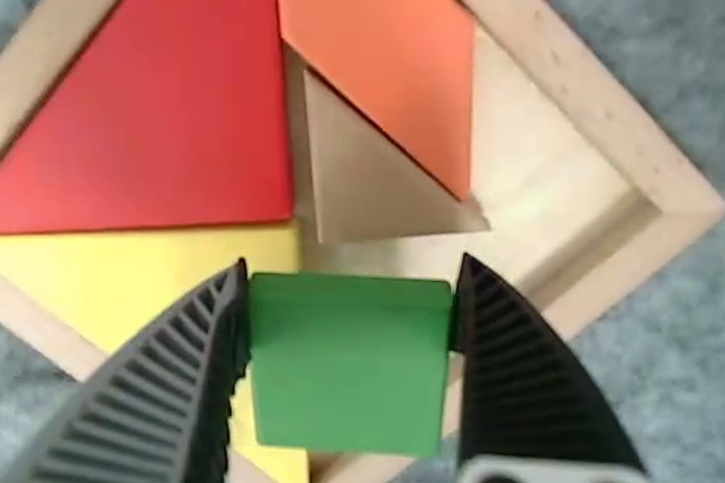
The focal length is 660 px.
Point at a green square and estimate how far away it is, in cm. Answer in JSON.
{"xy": [347, 346], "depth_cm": 11.1}
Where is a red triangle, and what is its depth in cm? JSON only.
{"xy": [159, 131], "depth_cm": 11.3}
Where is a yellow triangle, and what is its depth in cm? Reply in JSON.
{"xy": [105, 281], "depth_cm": 12.6}
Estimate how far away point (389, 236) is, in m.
0.120
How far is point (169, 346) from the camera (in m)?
0.098
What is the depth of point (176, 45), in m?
0.107
